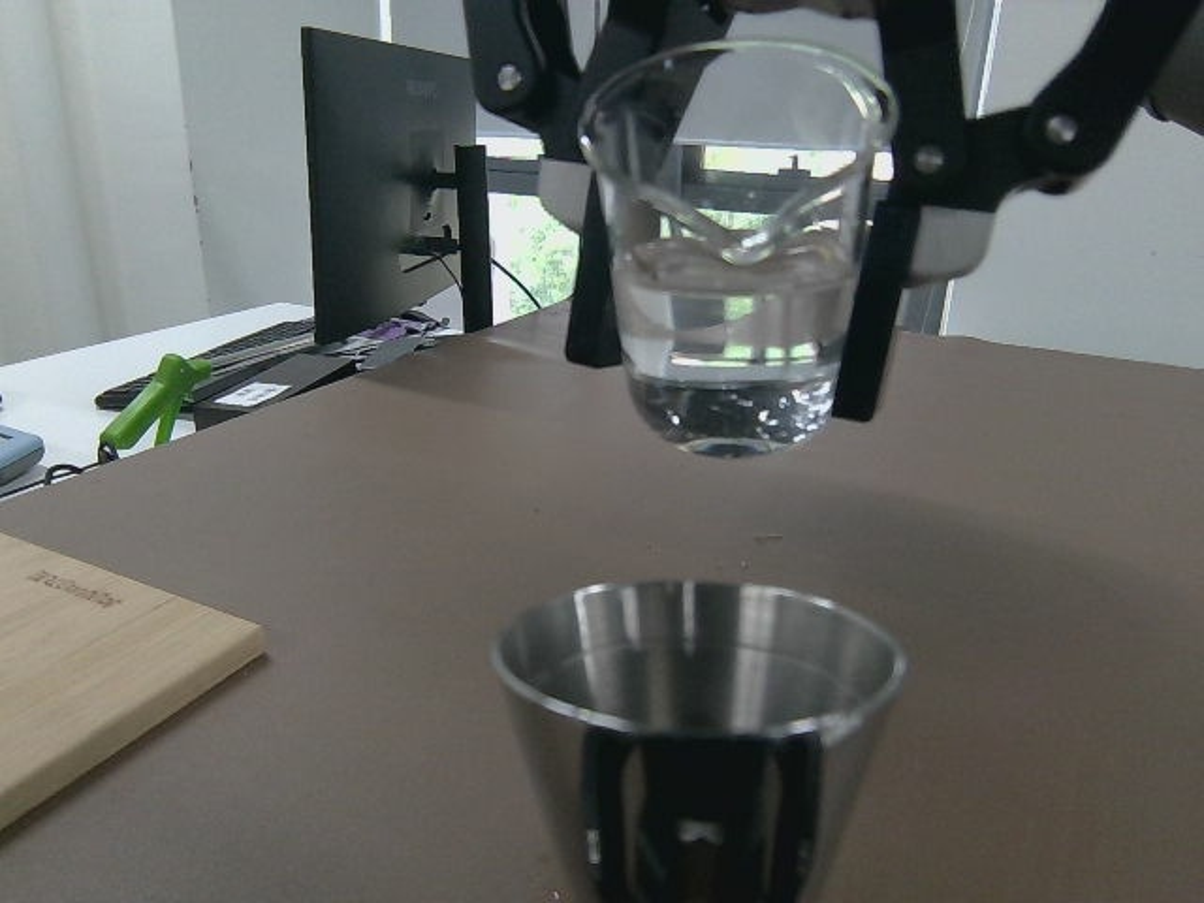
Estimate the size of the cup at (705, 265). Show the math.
Real span ≈ 6.5 cm
Edge pixels: (667, 436), (755, 42)
Span in the image = √((755 − 667)² + (436 − 42)²) = 404 px
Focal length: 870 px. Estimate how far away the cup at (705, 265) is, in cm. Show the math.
Depth = focal length × real span ÷ span in the image = 870 × 6.5 ÷ 404 = 14.0 cm
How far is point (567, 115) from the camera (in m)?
0.167
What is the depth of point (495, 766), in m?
0.397
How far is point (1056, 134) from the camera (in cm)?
13.8
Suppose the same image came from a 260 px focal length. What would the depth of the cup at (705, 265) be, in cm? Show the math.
Depth = focal length × real span ÷ span in the image = 260 × 6.5 ÷ 404 = 4.2 cm
